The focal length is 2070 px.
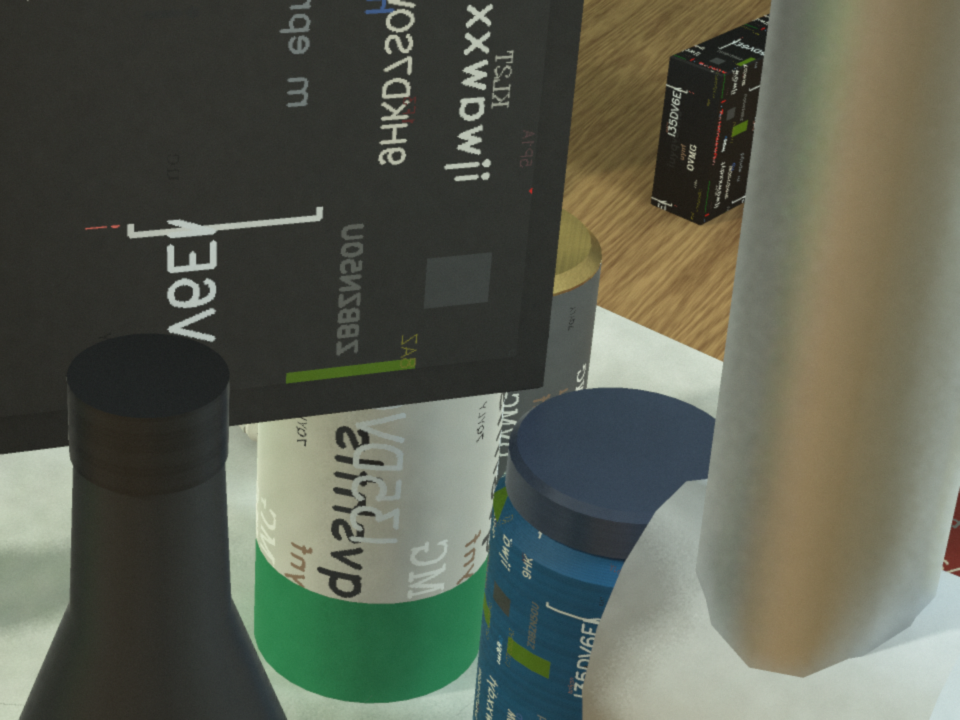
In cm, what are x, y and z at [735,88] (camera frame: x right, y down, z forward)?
(11.6, -12.3, 93.9)

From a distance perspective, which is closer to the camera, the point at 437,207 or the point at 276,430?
the point at 437,207

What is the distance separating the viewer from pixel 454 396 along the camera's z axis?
0.550 metres

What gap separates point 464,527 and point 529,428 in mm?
106

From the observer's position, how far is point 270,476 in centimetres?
63.4

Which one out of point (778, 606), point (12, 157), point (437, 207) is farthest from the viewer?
point (437, 207)

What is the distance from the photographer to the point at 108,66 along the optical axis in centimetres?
46.9

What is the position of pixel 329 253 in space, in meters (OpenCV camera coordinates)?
(-0.037, -0.026, 0.514)

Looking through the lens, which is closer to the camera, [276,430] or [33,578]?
[276,430]

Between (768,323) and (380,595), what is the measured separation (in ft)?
0.915

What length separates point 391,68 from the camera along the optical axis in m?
0.493

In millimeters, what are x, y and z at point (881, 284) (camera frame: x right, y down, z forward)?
(71, -13, 364)

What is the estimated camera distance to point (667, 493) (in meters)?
0.517

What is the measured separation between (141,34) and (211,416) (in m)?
0.124

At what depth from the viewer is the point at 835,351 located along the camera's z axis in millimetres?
374

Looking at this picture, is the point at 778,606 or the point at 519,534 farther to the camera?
the point at 519,534

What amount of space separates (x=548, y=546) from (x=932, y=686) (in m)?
0.137

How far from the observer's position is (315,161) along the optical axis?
499mm

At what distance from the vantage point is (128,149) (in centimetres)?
48.1

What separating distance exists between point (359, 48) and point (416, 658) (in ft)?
0.771

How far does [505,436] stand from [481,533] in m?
0.060

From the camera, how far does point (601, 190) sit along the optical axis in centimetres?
99.0

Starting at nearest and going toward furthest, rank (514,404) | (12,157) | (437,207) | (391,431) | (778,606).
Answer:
(778,606) → (12,157) → (437,207) → (391,431) → (514,404)
